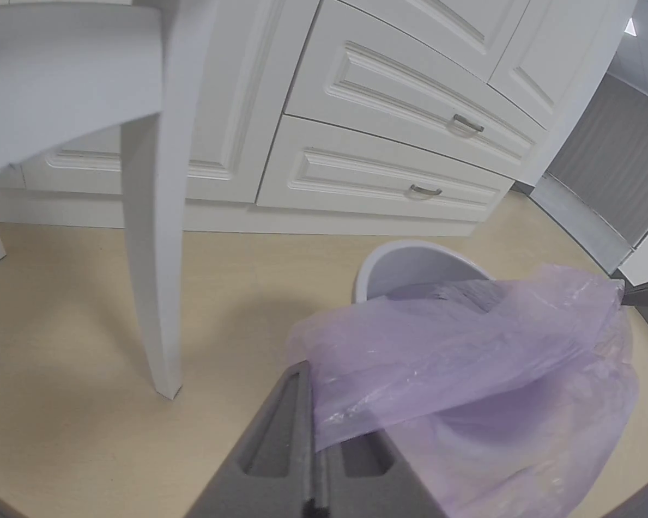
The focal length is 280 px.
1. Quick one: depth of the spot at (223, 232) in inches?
21.4 inches.
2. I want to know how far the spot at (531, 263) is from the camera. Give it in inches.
40.9 inches.
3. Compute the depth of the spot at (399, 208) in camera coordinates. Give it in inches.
26.5 inches.
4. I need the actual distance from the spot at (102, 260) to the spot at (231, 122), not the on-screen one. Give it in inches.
12.3 inches.
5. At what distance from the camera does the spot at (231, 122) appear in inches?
14.7 inches.
